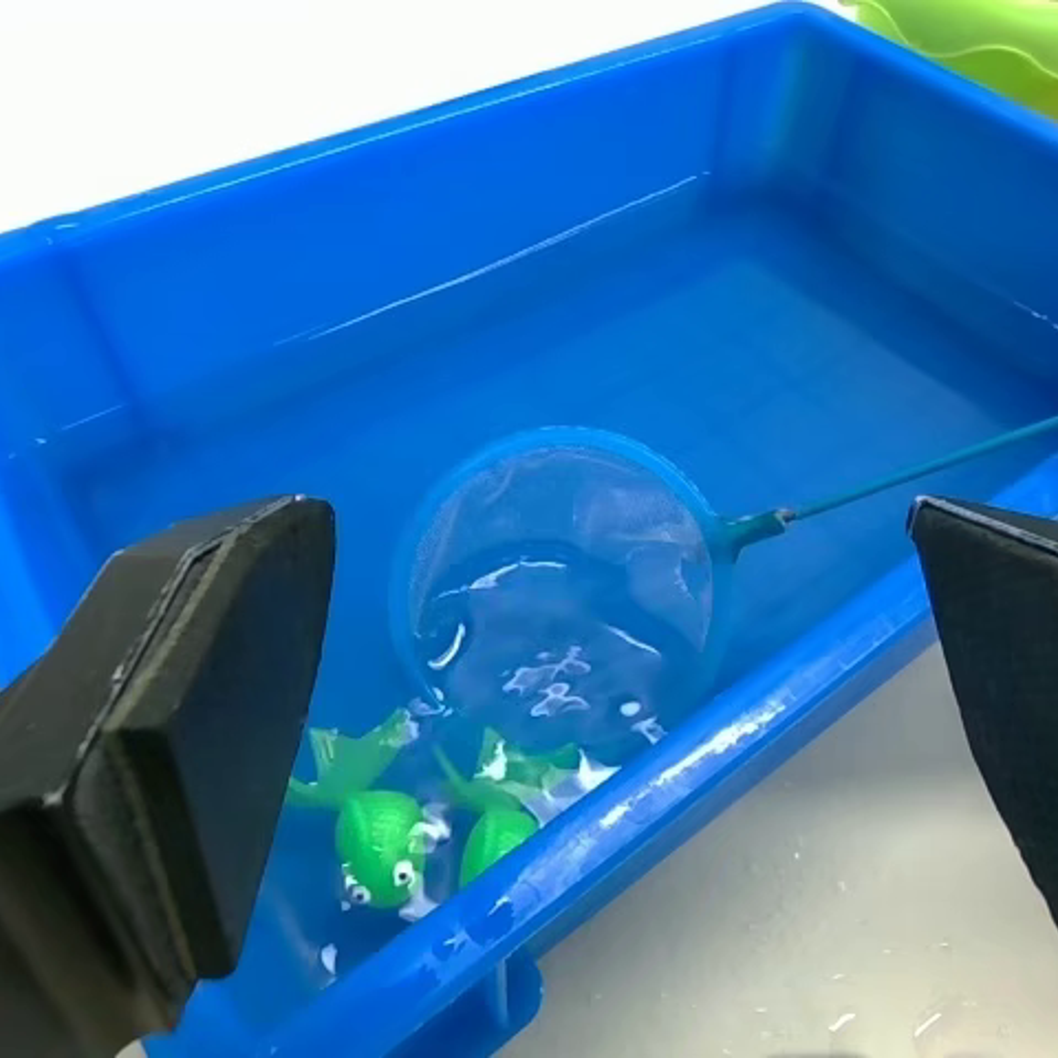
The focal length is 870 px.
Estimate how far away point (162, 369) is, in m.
0.23
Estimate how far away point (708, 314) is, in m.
0.30
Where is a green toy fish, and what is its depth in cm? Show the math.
Pixel: (380, 832)
Endpoints: (343, 736), (402, 916)
Size in the image = sqrt((402 - 343)**2 + (916 - 736)**2) = 189 px
Real size ~ 3.9 cm
Distance = focal length * real size / size in the image = 870 * 3.9 / 189 = 18.0 cm
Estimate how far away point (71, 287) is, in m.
0.21
